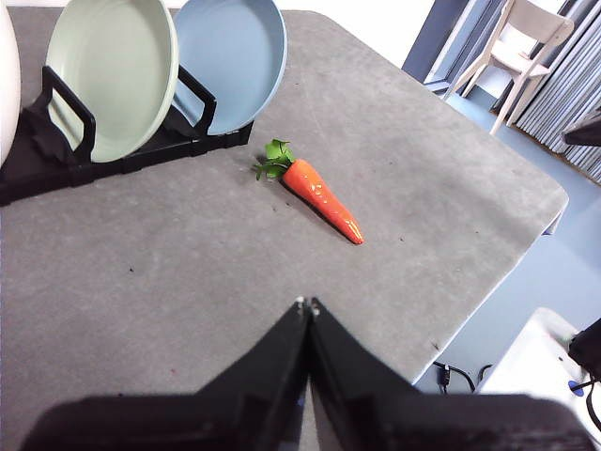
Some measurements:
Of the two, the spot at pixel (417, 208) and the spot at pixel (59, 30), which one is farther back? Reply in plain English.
Between the spot at pixel (59, 30) and the spot at pixel (417, 208), the one that lies farther from the camera is the spot at pixel (417, 208).
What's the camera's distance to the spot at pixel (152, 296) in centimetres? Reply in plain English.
The distance between the lens and the spot at pixel (152, 296) is 39.9 centimetres.
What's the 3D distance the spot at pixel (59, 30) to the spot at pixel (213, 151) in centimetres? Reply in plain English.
The real-world distance between the spot at pixel (59, 30) and the spot at pixel (213, 151) is approximately 21.9 centimetres.
